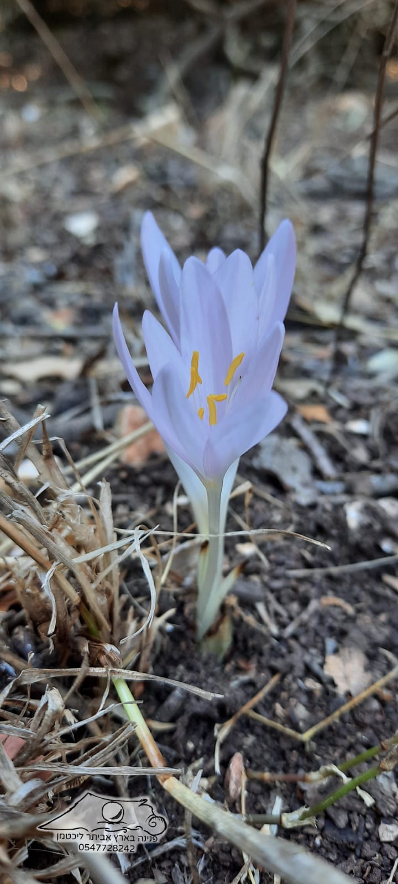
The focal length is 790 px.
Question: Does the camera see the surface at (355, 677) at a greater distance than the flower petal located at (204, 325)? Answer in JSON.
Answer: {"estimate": true}

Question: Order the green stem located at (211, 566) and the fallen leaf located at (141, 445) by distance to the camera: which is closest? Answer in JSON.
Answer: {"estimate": "green stem"}

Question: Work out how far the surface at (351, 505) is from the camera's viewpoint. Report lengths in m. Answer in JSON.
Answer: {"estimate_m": 0.212}

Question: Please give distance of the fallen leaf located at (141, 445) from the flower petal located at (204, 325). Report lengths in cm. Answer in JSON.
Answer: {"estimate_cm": 9.1}

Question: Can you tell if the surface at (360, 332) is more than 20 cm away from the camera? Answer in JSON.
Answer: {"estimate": true}

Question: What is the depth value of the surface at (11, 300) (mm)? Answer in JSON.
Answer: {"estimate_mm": 314}

